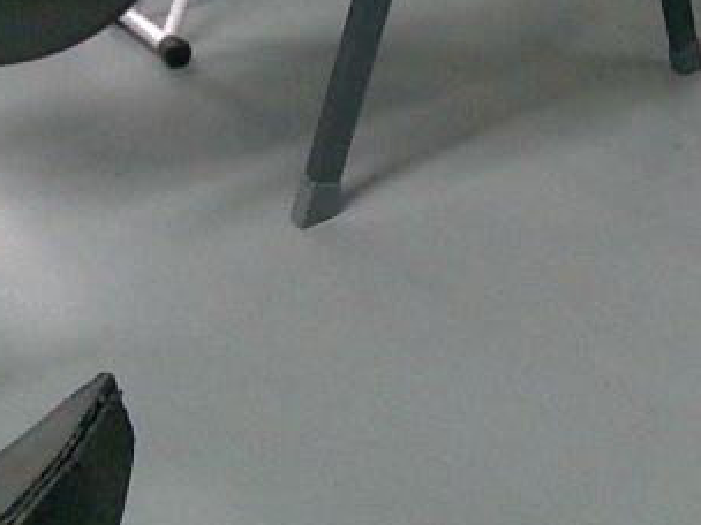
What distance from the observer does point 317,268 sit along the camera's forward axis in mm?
989

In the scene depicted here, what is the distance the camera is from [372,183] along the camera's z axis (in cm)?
110.9

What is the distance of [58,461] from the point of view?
3.42 inches

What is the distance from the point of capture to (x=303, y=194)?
104.0 cm

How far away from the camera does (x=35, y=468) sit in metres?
0.09

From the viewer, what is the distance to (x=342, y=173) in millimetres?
1126
